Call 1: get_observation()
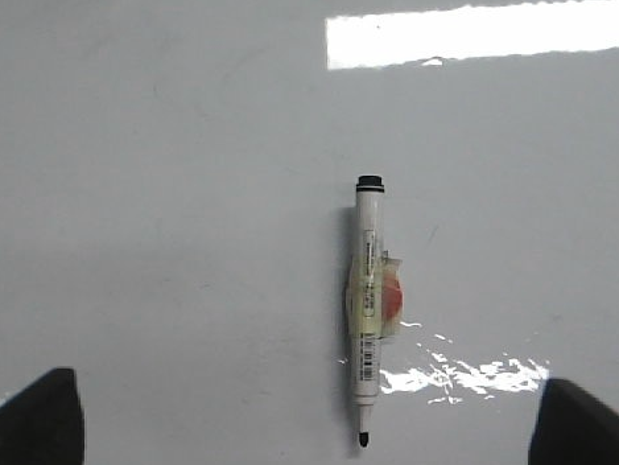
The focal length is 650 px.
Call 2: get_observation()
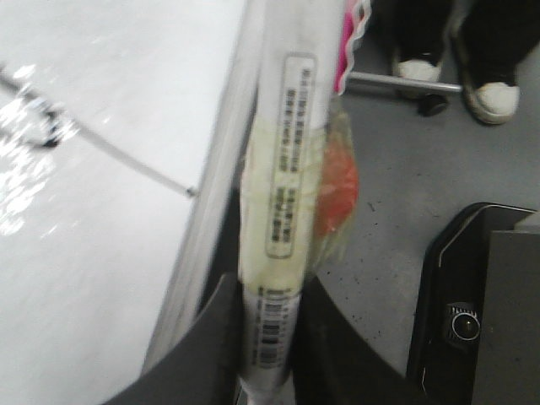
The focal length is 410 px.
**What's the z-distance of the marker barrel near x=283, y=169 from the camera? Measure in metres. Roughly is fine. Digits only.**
0.09

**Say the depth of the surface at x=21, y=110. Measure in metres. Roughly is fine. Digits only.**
0.18

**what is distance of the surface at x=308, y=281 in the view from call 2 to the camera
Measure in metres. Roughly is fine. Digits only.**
0.11

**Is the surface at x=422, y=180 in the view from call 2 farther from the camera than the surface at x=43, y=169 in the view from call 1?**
yes

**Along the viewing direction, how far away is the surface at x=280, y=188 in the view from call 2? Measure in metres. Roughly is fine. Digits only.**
0.09

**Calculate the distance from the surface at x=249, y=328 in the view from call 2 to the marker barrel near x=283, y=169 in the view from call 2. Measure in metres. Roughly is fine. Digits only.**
0.04

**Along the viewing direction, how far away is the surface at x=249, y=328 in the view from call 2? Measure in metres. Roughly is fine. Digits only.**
0.10

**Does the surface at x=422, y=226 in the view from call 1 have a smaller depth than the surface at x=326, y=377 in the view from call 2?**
no

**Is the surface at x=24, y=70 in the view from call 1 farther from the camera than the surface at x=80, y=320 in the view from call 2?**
yes

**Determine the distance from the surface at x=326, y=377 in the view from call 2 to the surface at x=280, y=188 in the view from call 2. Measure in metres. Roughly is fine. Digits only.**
0.04

